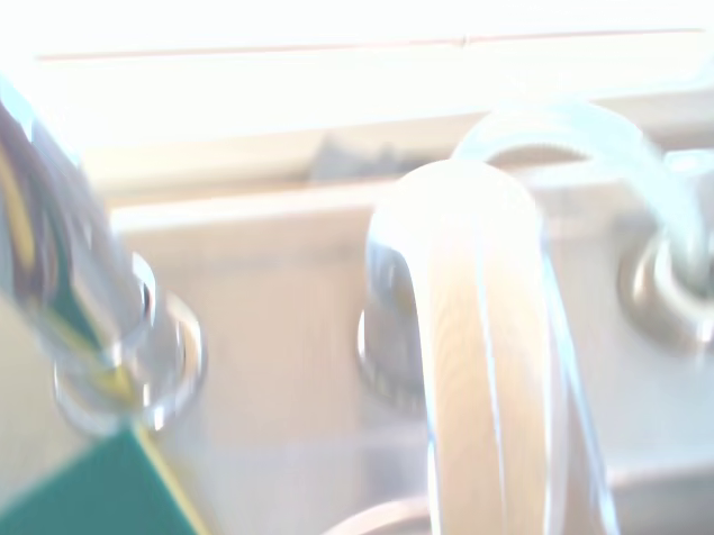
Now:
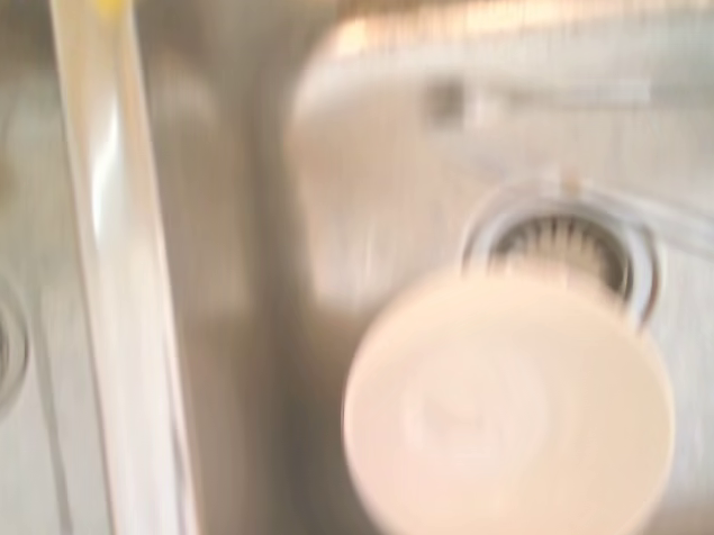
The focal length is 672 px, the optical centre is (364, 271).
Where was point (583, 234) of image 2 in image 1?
out of view
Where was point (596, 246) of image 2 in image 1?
out of view
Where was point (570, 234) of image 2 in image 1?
out of view
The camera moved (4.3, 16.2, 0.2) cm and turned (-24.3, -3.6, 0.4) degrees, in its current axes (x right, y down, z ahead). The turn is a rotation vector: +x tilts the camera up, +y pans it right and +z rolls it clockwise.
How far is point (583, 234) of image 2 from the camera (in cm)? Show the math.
Same point in image 1: out of view, so can't triangulate
Depth by eye ≈ 45.0 cm
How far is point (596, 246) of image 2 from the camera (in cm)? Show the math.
Same point in image 1: out of view, so can't triangulate
Depth by eye ≈ 45.0 cm
